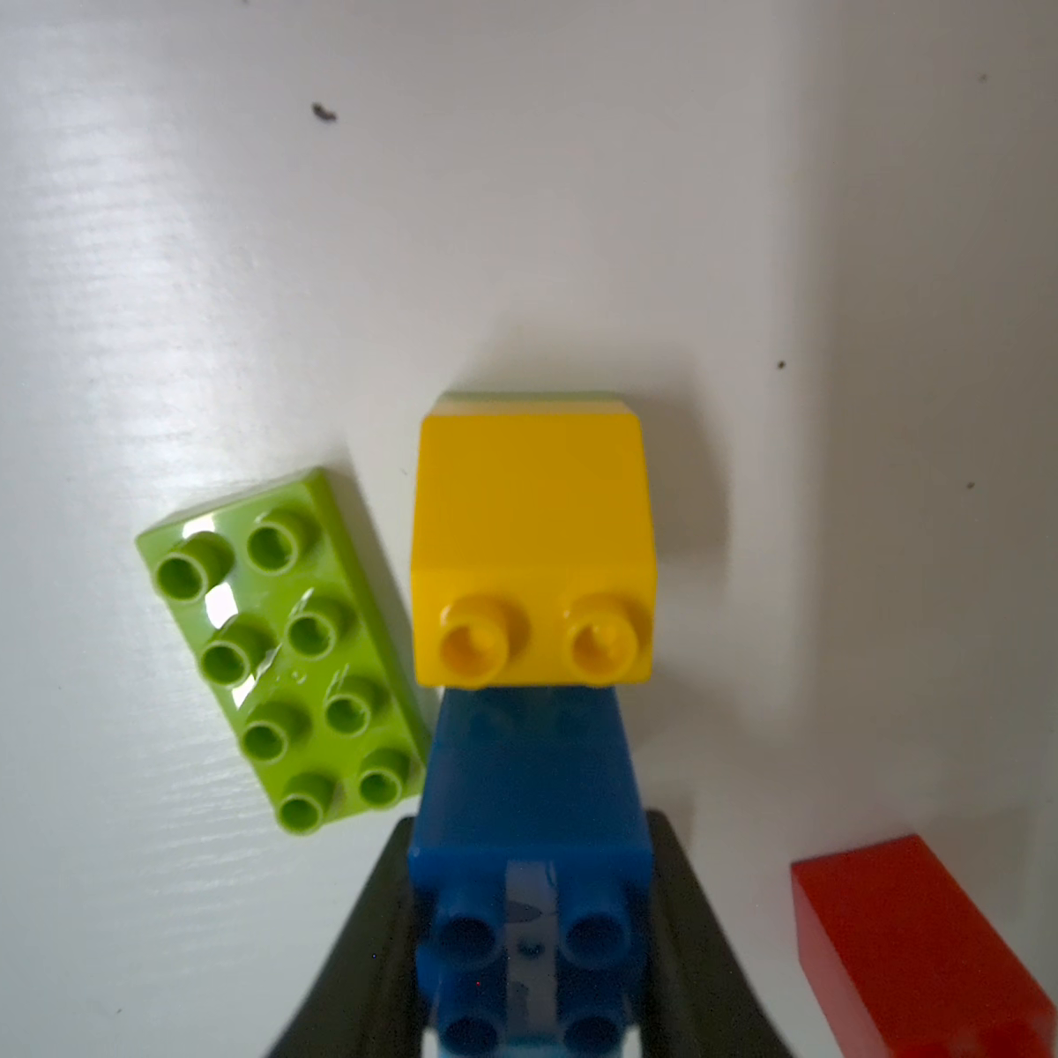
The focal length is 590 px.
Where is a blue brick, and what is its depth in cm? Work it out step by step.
Position in the image: (530, 843)
Endpoints: (409, 871), (651, 871)
Apparent span = 651 - 409 = 242 px
Physical span: about 3.0 cm
Depth = focal length * physical span / apparent span = 590 * 3.0 / 242 = 7.3 cm
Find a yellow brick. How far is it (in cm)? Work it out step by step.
Position in the image: (536, 548)
Endpoints: (413, 541), (652, 541)
Apparent span = 652 - 413 = 239 px
Physical span: about 3.4 cm
Depth = focal length * physical span / apparent span = 590 * 3.4 / 239 = 8.4 cm
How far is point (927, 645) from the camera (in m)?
0.127
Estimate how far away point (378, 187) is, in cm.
9.3
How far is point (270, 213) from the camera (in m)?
0.093
